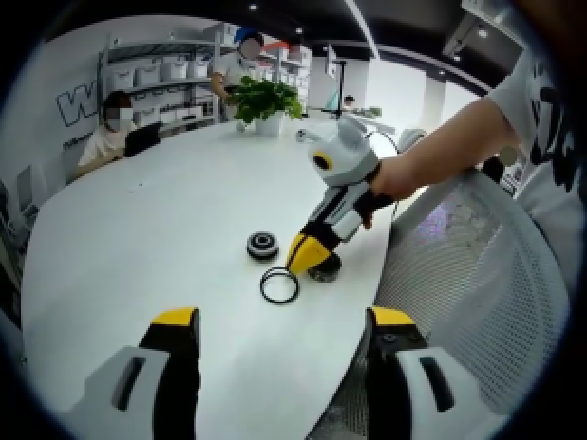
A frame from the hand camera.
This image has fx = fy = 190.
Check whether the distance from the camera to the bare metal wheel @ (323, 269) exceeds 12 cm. yes
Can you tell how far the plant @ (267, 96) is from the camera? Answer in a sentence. The plant @ (267, 96) has a depth from the camera of 70.8 cm.
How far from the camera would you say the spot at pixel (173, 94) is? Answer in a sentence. The spot at pixel (173, 94) appears at a camera distance of 187.2 cm.
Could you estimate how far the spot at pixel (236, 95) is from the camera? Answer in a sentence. The spot at pixel (236, 95) is at a depth of 71.1 cm.
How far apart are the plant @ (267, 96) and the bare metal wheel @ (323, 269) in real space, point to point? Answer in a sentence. Measured in 3D, the distance from the plant @ (267, 96) to the bare metal wheel @ (323, 269) is 78.5 cm.
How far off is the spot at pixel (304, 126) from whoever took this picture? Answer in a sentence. The camera is separated from the spot at pixel (304, 126) by 121.0 cm.
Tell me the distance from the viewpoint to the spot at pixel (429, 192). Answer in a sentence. The z-distance from the camera to the spot at pixel (429, 192) is 28.6 cm.
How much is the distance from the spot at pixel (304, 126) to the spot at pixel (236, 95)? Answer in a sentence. The spot at pixel (304, 126) and the spot at pixel (236, 95) are 60.7 cm apart.
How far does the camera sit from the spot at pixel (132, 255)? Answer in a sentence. The z-distance from the camera to the spot at pixel (132, 255) is 23.2 cm.
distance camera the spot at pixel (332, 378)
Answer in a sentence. The z-distance from the camera to the spot at pixel (332, 378) is 13.7 cm.
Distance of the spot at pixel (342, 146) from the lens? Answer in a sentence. Measured from the camera, the spot at pixel (342, 146) is 20.2 cm away.
